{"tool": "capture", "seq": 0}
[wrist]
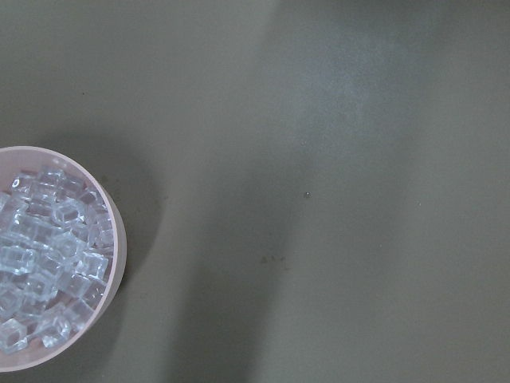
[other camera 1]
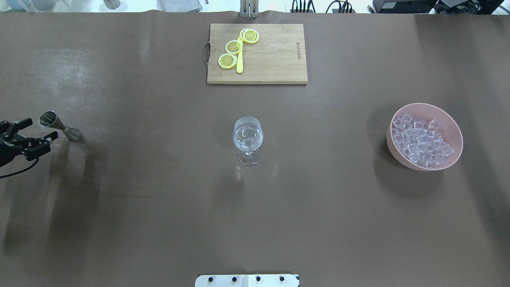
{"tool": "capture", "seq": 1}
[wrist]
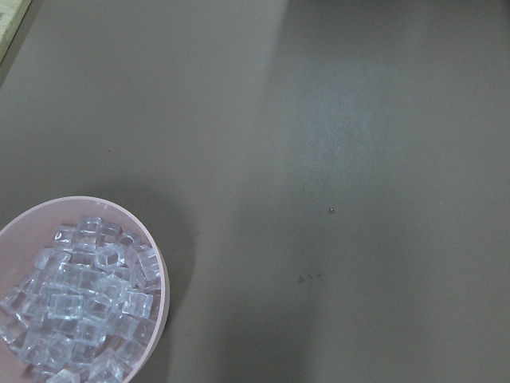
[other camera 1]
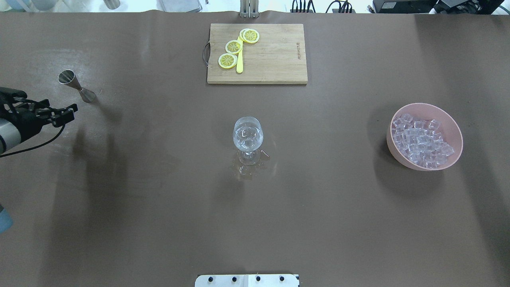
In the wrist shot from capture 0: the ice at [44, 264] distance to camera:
356 mm
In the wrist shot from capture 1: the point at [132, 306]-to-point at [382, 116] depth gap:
102 mm
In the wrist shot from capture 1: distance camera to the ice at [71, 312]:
357 mm
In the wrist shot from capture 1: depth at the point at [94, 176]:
487 mm
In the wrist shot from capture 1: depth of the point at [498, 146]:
442 mm
